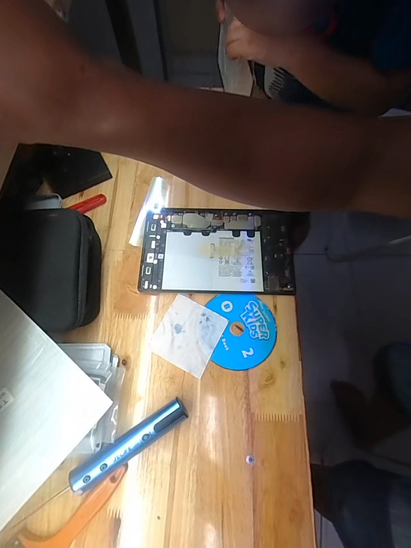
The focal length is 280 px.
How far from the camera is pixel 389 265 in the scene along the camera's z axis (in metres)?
1.101

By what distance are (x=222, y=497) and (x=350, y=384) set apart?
828mm

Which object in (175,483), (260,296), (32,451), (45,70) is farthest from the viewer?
(260,296)

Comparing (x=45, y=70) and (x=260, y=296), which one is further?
(x=260, y=296)

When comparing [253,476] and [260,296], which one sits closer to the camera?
[253,476]

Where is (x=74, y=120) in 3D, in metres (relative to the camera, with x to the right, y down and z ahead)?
(-0.063, -0.074, 0.136)

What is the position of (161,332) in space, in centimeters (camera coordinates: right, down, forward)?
(-6.6, 8.8, 42.5)

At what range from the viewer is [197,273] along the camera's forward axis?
45.6 centimetres

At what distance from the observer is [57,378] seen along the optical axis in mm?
334

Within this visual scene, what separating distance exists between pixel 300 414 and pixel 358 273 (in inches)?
36.19

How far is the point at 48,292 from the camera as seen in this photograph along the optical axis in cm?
35.8

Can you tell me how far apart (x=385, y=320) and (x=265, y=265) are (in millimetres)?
889

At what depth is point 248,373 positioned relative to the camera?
404mm

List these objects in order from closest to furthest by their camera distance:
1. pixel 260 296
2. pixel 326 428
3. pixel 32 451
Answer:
pixel 32 451 < pixel 260 296 < pixel 326 428

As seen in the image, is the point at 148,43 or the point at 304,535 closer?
the point at 304,535

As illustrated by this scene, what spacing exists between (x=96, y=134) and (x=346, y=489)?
0.728m

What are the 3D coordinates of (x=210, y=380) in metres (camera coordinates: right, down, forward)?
(0.007, 0.150, 0.402)

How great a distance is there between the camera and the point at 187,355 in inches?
16.25

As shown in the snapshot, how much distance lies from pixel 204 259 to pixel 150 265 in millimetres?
89

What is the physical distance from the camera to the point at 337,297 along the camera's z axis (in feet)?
3.780

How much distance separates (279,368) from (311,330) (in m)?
0.793

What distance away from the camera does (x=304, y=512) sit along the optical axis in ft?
1.122

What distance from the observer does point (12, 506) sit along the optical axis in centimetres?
28.8
